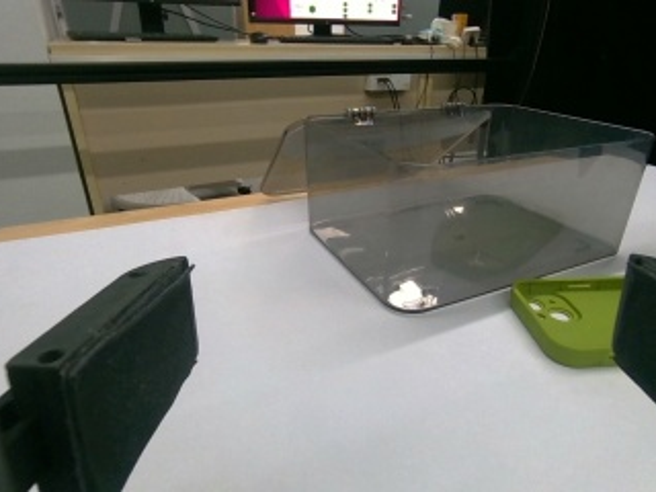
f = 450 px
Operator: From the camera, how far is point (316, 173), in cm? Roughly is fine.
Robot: Point (316, 173) is at a depth of 35cm.
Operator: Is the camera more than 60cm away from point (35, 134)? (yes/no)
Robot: Yes
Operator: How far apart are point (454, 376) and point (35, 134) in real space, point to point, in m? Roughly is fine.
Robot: In the real scene, point (454, 376) and point (35, 134) are separated by 1.34m, point to point.
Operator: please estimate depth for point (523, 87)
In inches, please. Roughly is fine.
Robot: Point (523, 87) lies at roughly 57in from the camera.
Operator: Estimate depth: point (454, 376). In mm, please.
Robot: The camera sees point (454, 376) at a depth of 232mm.
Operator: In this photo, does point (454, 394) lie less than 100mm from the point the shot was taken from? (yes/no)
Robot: No
